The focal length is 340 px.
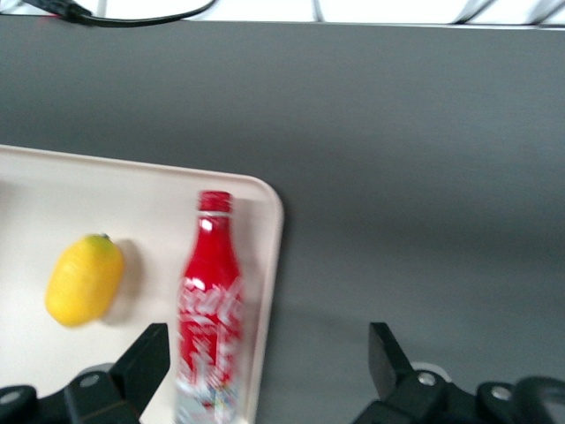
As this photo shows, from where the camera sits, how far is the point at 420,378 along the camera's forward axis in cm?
9.4

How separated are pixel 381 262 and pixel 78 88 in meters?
0.343

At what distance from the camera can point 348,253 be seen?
30.0 centimetres

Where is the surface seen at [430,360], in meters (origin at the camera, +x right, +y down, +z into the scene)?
(0.121, 0.125, 0.284)

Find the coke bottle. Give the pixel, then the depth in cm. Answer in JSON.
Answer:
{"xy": [207, 299], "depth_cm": 26.0}

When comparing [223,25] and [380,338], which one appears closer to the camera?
[380,338]

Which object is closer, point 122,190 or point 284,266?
point 284,266

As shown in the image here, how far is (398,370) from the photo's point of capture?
0.104 meters

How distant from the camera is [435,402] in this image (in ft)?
0.277

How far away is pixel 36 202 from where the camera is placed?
338 mm

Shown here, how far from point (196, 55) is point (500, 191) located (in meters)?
0.307

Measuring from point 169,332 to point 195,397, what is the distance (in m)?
0.074

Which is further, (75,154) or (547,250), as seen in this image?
(75,154)

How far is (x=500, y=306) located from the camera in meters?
0.282

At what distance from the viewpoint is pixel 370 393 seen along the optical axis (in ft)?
0.944

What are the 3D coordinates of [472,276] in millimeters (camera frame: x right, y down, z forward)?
(158, 54, 286)

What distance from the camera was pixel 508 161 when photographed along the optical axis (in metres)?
0.291

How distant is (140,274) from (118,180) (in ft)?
0.307
